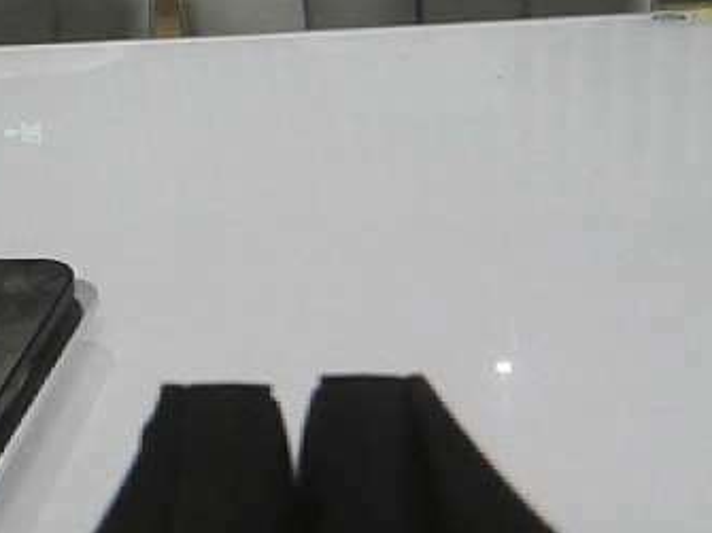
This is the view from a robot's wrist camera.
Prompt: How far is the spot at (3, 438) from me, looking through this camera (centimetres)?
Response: 37.6

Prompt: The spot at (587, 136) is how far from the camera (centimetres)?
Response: 63.3

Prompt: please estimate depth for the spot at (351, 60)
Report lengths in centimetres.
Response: 78.8

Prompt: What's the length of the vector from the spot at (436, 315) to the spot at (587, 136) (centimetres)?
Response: 20.9

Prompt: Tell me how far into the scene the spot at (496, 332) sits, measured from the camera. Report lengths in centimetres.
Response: 46.5

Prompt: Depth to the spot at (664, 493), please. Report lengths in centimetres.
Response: 37.7

